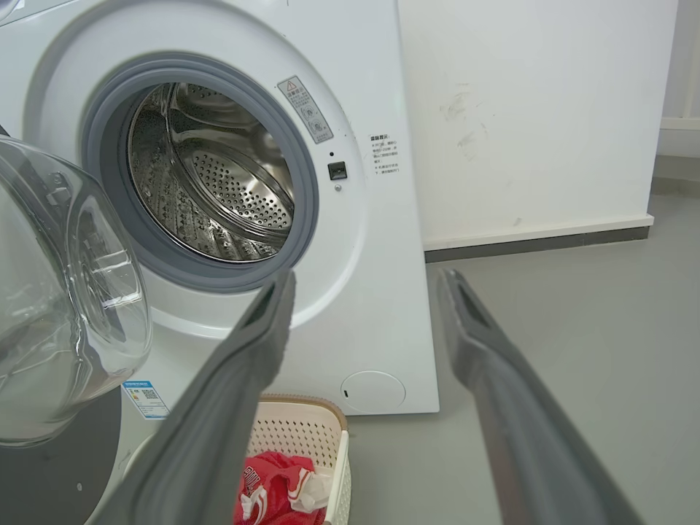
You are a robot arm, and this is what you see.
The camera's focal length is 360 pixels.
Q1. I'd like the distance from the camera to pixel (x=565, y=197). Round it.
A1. It's about 1.01 m away.

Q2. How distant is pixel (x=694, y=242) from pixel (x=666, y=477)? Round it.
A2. approx 0.78 m

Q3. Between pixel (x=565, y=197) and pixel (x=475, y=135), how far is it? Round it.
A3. Roughly 0.33 m in a straight line.

